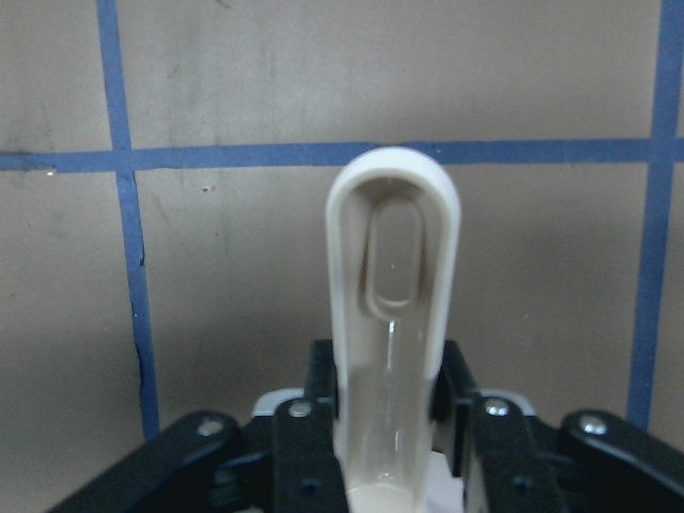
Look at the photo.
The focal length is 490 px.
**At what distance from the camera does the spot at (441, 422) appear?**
~5.2 in

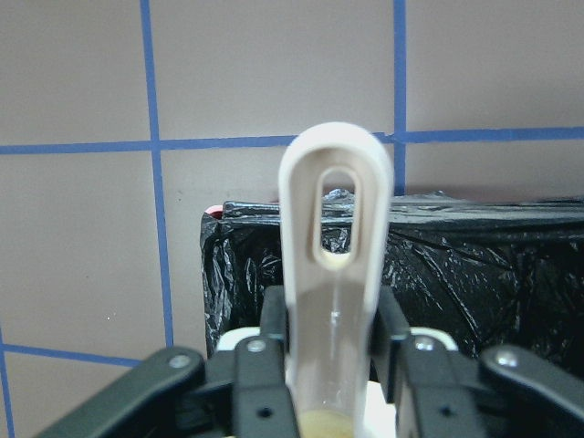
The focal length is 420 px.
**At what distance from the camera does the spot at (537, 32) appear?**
~12.6 in

